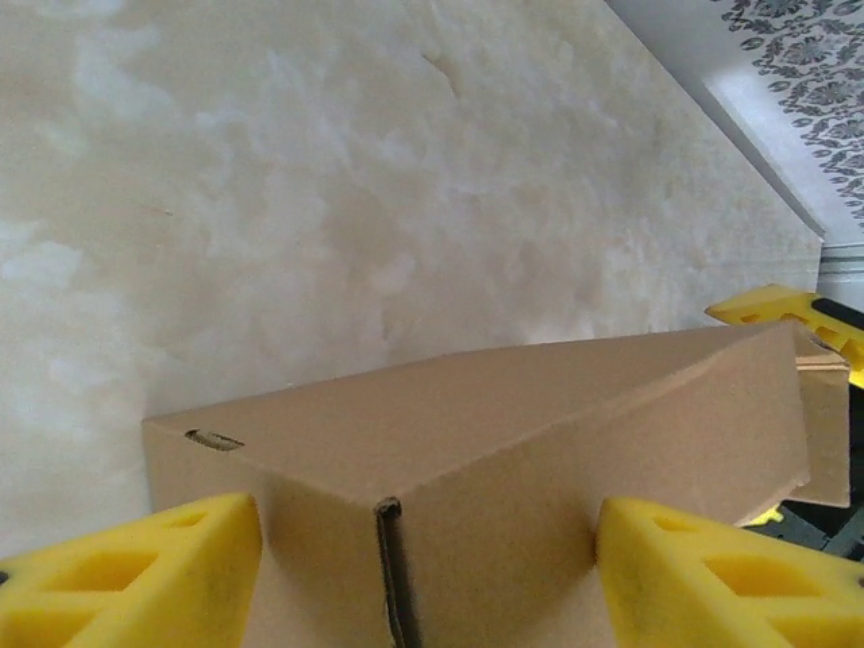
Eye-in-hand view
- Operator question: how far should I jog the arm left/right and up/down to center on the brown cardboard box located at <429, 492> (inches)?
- Right: 0.0 inches / up: 0.7 inches.
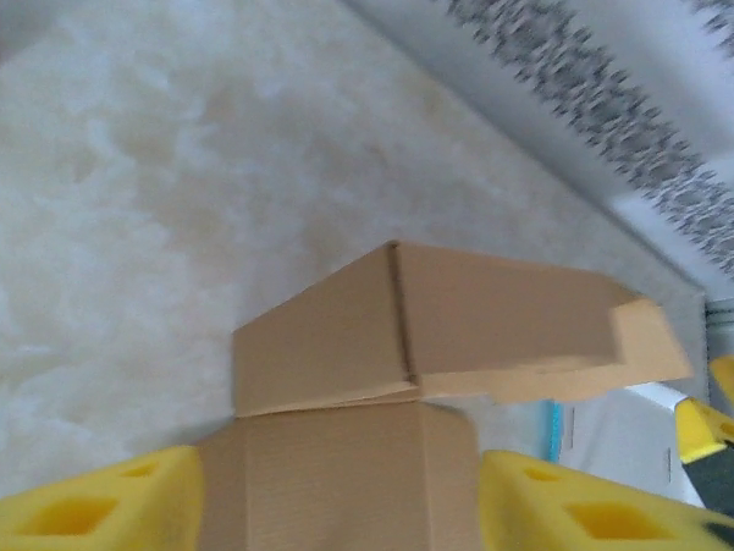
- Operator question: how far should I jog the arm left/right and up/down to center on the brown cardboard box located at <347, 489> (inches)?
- Right: 0.2 inches / down: 7.1 inches.
